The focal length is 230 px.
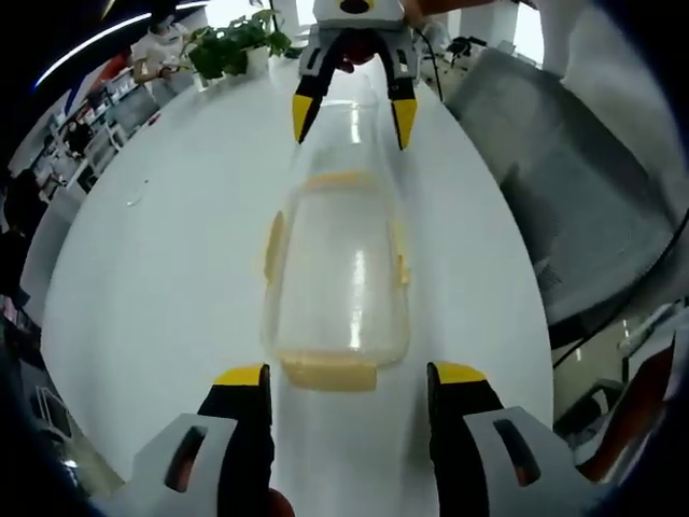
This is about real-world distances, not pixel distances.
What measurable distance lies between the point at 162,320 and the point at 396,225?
0.855 ft

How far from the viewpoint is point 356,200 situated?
227mm

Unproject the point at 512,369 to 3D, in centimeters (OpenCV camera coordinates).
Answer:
(13.7, 9.3, 13.9)

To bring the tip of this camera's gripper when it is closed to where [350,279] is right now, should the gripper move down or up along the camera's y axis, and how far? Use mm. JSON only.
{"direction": "up", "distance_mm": 34}

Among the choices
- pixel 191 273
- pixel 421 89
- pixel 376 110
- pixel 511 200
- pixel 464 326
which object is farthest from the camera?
pixel 421 89

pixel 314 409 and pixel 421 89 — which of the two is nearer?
pixel 314 409

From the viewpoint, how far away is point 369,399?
14.2cm

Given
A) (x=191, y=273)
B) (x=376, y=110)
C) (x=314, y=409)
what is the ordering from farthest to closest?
(x=376, y=110) → (x=191, y=273) → (x=314, y=409)

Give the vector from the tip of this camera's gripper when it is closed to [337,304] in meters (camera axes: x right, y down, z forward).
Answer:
(-0.007, -0.016, 0.053)

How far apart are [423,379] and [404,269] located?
0.283 feet

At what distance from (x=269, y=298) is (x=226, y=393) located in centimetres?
11.6

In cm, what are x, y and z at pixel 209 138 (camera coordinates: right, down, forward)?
(-27.5, -23.7, 33.8)

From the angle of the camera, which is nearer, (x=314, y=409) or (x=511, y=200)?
(x=314, y=409)

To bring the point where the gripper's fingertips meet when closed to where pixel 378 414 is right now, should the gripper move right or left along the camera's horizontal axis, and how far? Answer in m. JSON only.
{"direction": "right", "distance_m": 0.023}

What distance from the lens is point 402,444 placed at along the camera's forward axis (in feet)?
0.40

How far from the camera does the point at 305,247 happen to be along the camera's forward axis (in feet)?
0.67

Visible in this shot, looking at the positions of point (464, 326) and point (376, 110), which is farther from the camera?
point (376, 110)

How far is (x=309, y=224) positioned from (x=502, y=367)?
21.7 cm

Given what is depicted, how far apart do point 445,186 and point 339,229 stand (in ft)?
0.43

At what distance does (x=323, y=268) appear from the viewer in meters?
0.19

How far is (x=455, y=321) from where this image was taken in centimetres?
16.5

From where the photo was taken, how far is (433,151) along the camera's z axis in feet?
0.89

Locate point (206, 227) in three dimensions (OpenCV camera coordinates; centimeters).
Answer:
(-16.6, -3.7, 22.4)

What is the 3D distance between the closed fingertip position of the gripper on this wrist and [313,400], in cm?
5.9

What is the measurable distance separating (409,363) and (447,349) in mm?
32

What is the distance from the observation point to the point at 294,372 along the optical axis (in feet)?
0.49

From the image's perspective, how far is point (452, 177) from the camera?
9.60 inches
